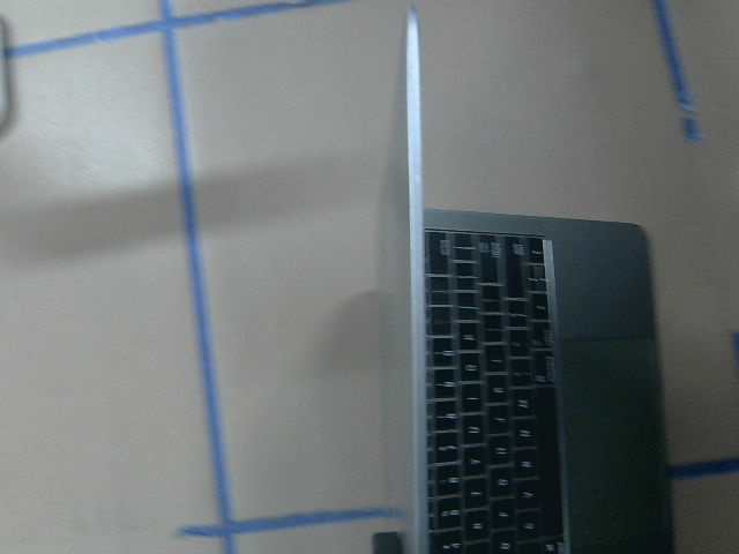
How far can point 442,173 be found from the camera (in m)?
0.418

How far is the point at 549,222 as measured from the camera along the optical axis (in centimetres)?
40.4

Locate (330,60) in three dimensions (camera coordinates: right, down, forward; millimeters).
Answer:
(-32, -177, 432)

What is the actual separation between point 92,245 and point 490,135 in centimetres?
32.6

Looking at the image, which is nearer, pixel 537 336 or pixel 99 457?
pixel 537 336

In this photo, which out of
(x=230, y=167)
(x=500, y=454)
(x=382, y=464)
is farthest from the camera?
(x=230, y=167)

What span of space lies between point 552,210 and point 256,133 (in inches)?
9.41

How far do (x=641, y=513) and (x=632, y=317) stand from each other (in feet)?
0.451

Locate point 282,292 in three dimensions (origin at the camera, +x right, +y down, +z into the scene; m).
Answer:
(-0.068, 0.010, 0.415)

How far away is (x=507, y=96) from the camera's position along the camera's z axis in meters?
0.421

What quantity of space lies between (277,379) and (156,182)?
7.25 inches

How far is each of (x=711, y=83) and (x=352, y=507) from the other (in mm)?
424

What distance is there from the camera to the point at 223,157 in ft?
1.406

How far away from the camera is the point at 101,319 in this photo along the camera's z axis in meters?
0.421

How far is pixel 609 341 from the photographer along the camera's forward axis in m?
0.391

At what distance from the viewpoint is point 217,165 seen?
42.8cm

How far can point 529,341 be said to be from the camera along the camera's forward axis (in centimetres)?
38.4

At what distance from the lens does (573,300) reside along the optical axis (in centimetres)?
39.5

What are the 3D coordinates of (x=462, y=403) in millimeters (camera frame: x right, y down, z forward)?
(63, 85, 369)

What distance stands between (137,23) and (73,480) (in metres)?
0.371

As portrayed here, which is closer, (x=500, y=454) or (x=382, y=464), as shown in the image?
(x=500, y=454)

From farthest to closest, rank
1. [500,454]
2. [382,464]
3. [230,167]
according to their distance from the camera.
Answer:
[230,167] > [382,464] > [500,454]

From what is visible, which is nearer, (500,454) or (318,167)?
(500,454)
